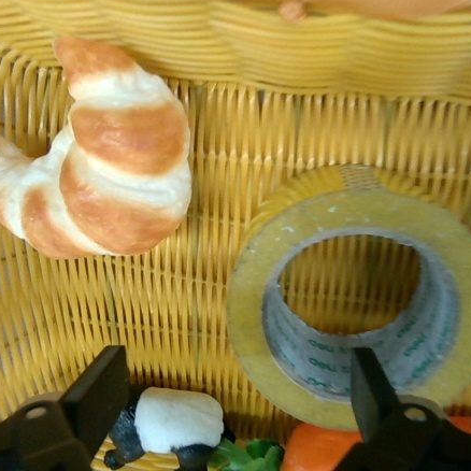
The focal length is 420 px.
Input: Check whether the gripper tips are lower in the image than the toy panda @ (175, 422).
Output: No.
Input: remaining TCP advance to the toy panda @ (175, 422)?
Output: 5.1 cm.
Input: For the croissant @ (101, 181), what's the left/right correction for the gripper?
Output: Left by 5.2 cm.
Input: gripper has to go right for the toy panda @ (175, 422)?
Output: No.
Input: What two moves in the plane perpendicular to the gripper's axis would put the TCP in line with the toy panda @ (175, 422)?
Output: Left by 3.7 cm and down by 5.1 cm.
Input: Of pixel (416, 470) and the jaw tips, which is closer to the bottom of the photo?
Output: Pixel (416, 470).
